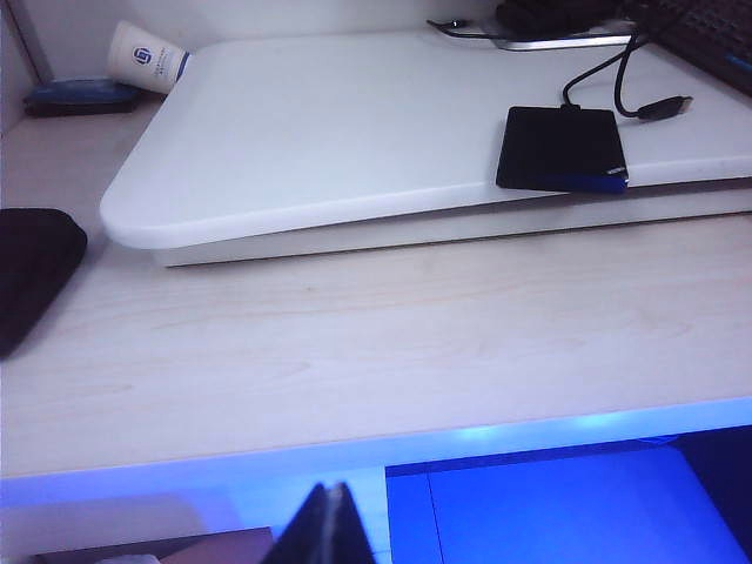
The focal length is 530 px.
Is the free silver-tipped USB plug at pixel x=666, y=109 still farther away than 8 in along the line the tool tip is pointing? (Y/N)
Y

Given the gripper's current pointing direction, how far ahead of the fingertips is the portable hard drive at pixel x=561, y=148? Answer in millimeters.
roughly 293 mm

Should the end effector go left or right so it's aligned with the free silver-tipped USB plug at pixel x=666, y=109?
right

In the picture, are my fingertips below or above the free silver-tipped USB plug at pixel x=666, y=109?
below

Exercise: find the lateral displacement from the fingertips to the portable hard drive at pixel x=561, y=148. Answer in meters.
right by 0.123 m

